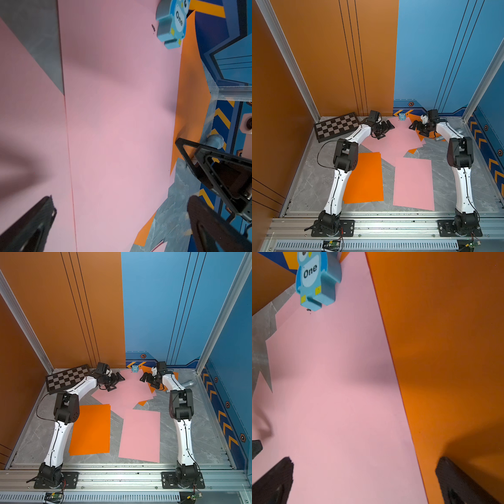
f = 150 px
What is the fingertip distance to the orange sheet @ (489,355) (centimetres)? Roughly is fine. Leave out the unit.
=> 10
